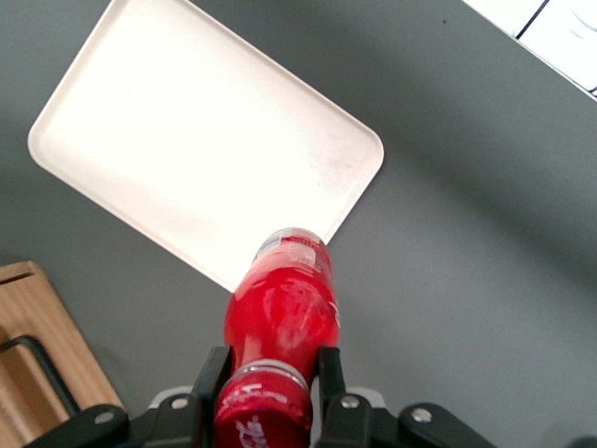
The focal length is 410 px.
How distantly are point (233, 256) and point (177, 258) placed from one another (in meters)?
0.072

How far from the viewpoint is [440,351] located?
1.780ft

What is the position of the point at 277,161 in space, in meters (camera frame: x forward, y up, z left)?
(0.514, 0.078, 0.027)

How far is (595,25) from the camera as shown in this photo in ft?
1.716

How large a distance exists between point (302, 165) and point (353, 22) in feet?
0.608

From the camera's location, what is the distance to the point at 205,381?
0.405 ft

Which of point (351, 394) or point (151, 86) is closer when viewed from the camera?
point (351, 394)

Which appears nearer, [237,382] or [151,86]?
[237,382]

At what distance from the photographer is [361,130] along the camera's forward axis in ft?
1.688

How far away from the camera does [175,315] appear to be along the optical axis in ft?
1.723

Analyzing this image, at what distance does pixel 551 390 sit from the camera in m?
0.553

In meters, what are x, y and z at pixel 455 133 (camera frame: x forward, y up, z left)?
(0.520, 0.114, -0.199)

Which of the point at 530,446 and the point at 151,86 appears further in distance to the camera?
the point at 530,446

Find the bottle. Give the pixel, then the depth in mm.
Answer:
(280, 319), 145 mm

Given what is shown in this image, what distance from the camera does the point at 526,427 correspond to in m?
0.555

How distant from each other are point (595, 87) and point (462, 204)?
0.752 feet

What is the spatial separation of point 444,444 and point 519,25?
0.580 m

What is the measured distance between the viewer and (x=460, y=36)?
511 millimetres
